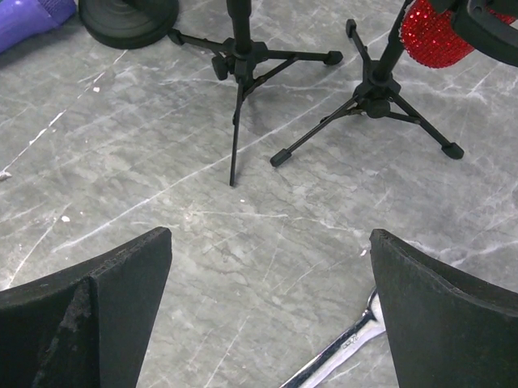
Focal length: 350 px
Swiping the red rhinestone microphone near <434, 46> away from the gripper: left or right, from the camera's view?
right
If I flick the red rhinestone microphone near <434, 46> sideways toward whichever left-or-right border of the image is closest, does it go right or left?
right
